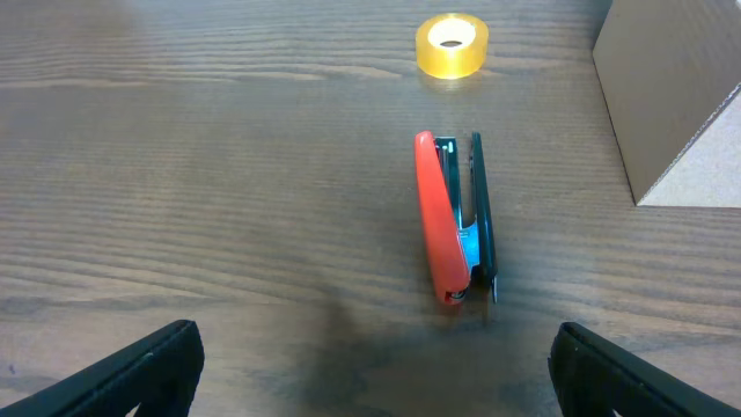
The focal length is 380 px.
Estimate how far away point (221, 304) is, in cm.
20.6
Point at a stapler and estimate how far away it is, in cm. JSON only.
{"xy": [461, 256], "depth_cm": 17.8}
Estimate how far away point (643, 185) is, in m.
0.198
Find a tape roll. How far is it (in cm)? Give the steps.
Position in the image: (454, 34)
Edge pixels: (416, 45), (486, 45)
Apparent size = 486 - 416 = 70 px
Actual size ≈ 5.0 cm
Distance from the camera = focal length × actual size / apparent size = 380 × 5.0 / 70 = 27.1 cm
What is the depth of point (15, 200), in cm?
26.9
